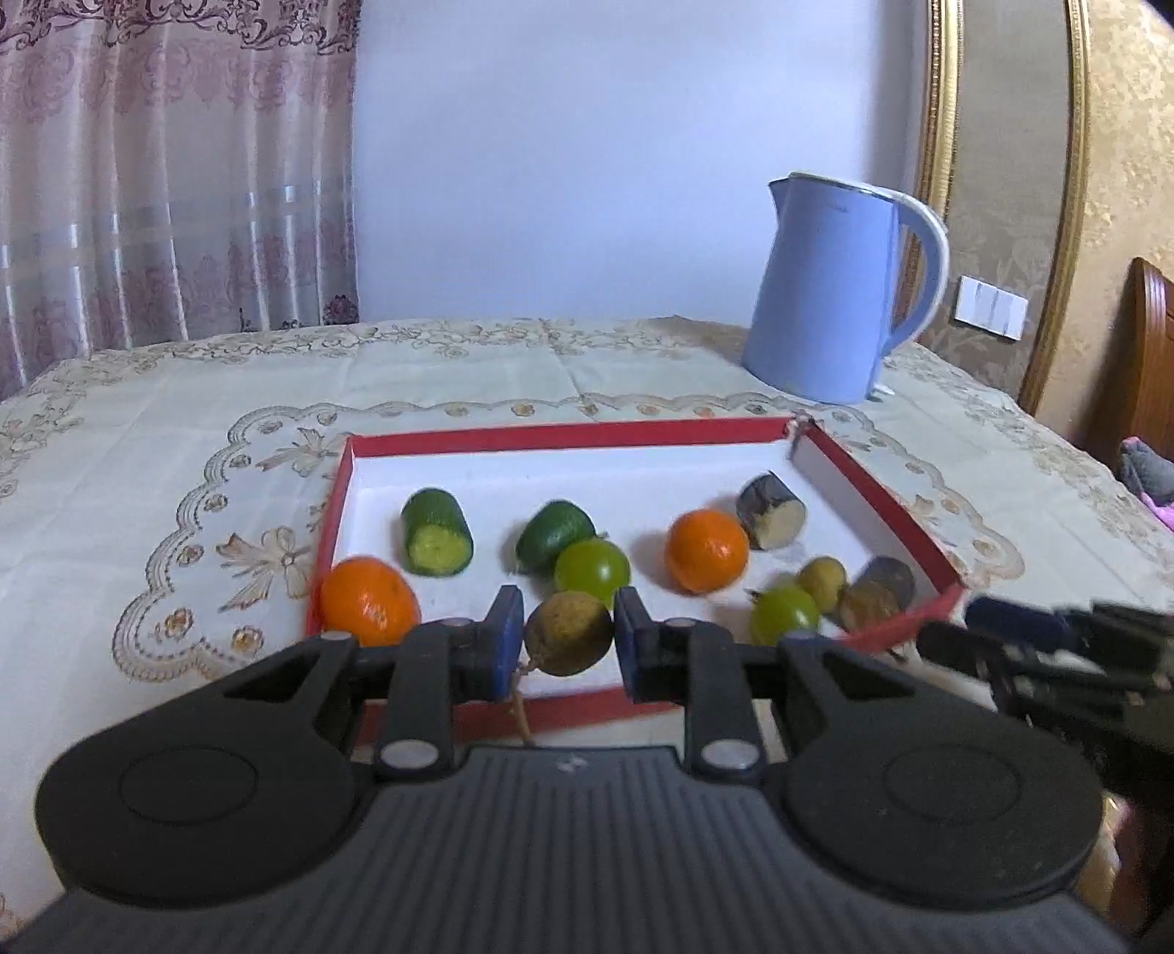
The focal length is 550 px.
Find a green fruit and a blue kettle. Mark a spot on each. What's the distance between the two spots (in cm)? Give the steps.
Green fruit: pixel (596, 568), depth: about 23.7 cm
Blue kettle: pixel (821, 332), depth: about 49.5 cm
Gap across the image: about 29.7 cm
Depth gap = 49.5 - 23.7 = 25.8 cm
Total distance = sqrt(gap across the image^2 + depth gap^2) = sqrt(29.7^2 + 25.8^2) = 39.3 cm
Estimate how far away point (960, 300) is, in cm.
82.5
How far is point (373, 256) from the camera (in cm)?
119.7
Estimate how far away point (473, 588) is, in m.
0.26
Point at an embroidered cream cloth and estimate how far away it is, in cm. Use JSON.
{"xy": [165, 478], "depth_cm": 30.7}
